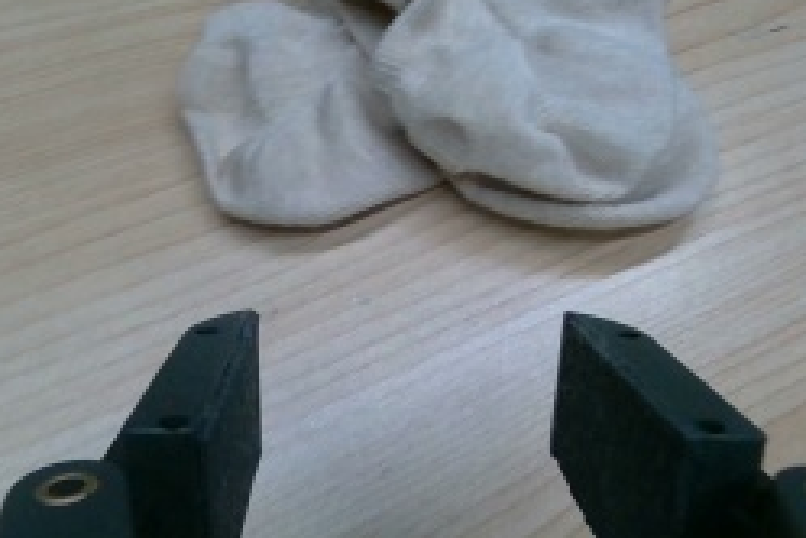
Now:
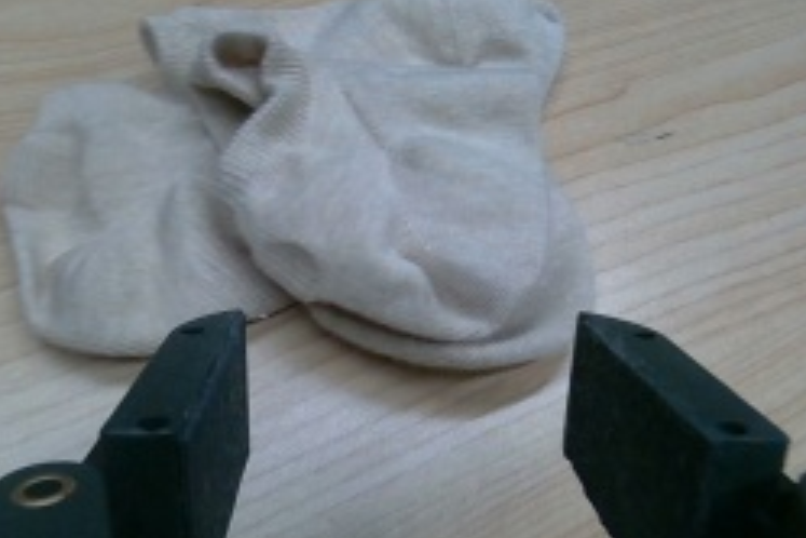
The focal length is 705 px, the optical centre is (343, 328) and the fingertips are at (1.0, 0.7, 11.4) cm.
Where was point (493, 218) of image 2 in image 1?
[623, 94]
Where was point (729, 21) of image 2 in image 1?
out of view
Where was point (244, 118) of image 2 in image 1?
[390, 19]
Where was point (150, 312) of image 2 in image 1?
[319, 188]
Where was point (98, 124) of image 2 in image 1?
[258, 36]
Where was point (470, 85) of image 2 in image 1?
out of view
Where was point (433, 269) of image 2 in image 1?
[571, 138]
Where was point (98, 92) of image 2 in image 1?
[255, 9]
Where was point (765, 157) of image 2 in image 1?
out of view
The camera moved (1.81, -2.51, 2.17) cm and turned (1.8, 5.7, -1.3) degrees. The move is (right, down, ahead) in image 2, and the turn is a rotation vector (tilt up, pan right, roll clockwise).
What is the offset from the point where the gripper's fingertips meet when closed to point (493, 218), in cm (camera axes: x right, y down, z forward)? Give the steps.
Match in image 1: (623, 94)
Lens distortion: small
Corrected for the turn = (623, 94) rotated by (-1.8, -5.7, 1.3) degrees = (547, 131)
Parallax in y = 131 - 218 = -87 px
Pixels from centre = 131 - 328 = -197 px
Depth = (focal length * move down - pixels from centre * move ahead) / parallax = (705 * (-2.51) - (-197) * 2.17) / (-87) = (-1769.55 - (-427.49)) / (-87) = -1342.06 / (-87) = 15.4 cm
Right of the camera = (x - centre x) * depth / focal length = (493 - 343) * 15.4 / 705 = 3.3 cm
Down from the camera = (y - centre y) * depth / focal length = (218 - 328) * 15.4 / 705 = -2.4 cm
From the fingertips = (right, down, depth) - fingertips = (3.3, -2.4, 15.4) - (1.0, 0.7, 11.4) = (2.3, -3.1, 4.0) cm
Between the fingers? no
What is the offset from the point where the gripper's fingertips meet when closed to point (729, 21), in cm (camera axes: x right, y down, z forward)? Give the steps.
Match in image 1: out of view, so can't triangulate
Estimated depth ≈ 24.2 cm
Right of the camera ≈ 13.4 cm
Down from the camera ≈ -10.6 cm
From the fingertips = (right, down, depth) - fingertips = (13.4, -10.6, 24.2) - (1.0, 0.7, 11.4) = (12.4, -11.3, 12.8) cm
Between the fingers? no
